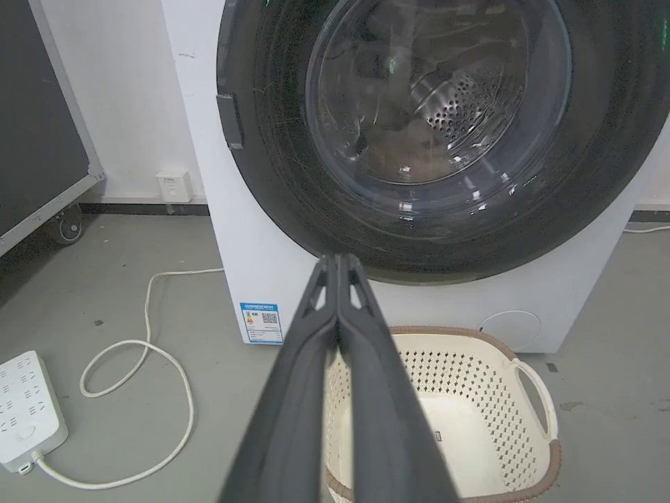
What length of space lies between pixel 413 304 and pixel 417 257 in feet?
0.470

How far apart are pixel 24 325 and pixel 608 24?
3.910 ft

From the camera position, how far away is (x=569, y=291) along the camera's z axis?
1.807 ft

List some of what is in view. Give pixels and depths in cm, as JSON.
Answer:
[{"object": "holed steel drum", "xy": [456, 105], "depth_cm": 43.2}]

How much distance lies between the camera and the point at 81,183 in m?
1.038

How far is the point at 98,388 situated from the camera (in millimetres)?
661

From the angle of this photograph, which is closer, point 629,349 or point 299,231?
point 299,231

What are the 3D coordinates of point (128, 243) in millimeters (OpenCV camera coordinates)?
(-644, -24, 1070)

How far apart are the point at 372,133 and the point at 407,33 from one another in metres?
0.127

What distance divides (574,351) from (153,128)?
124.8 centimetres

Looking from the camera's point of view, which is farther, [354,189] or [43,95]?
[43,95]

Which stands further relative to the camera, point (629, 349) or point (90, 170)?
point (90, 170)

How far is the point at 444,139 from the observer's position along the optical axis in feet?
1.502

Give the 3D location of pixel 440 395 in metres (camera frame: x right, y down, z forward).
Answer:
(0.188, 0.257, 0.605)

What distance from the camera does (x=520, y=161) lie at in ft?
1.429

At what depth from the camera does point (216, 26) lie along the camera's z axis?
0.368 meters

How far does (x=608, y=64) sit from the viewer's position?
1.079 ft

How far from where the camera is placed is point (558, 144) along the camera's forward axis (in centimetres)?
38.8
